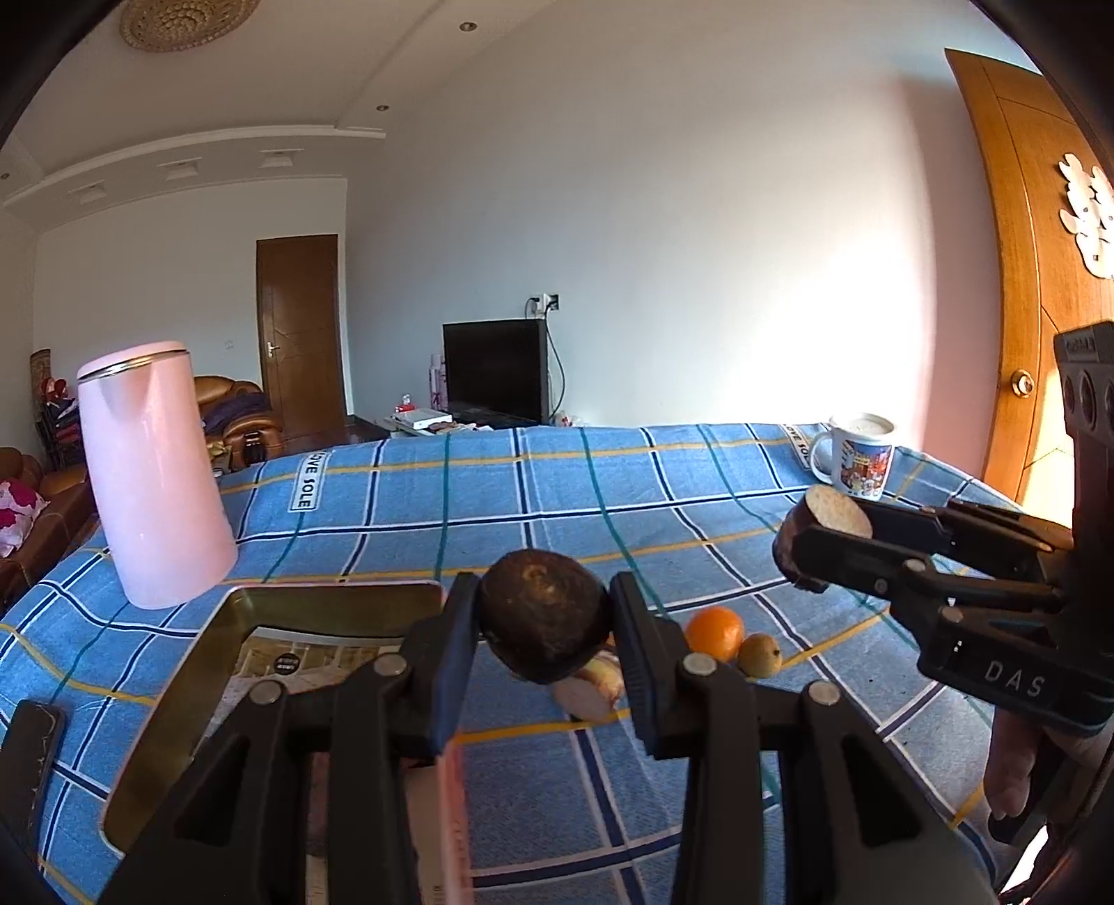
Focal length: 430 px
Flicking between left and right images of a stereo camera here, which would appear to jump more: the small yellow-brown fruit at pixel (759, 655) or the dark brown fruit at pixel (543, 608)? the dark brown fruit
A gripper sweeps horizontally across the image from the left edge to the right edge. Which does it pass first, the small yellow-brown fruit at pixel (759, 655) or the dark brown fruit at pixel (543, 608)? the dark brown fruit
